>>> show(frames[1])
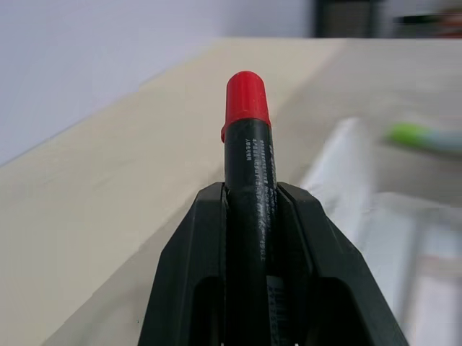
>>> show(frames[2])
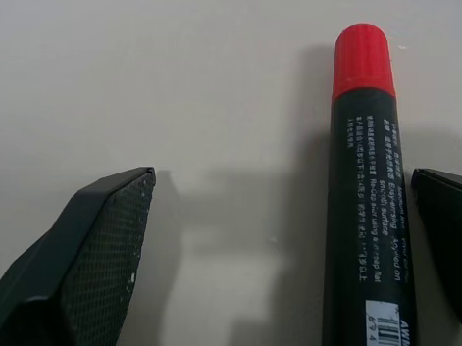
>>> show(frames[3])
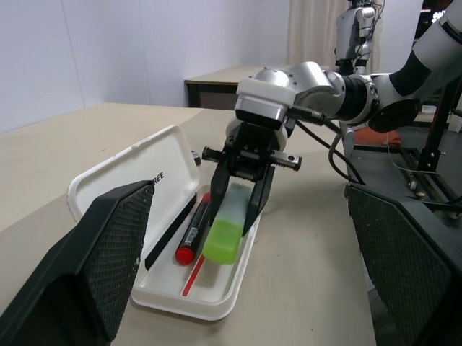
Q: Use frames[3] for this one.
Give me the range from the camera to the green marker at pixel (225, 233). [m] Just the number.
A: 0.246
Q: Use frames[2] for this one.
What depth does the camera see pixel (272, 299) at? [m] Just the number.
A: 0.092
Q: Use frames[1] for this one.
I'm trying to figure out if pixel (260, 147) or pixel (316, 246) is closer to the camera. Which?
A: pixel (316, 246)
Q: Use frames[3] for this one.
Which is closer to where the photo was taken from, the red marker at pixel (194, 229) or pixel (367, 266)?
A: pixel (367, 266)
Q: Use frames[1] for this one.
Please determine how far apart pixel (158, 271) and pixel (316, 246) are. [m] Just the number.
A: 0.034
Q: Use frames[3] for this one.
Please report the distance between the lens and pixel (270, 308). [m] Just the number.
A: 0.219
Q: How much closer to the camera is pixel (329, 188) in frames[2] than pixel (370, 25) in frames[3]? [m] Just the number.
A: 1.188
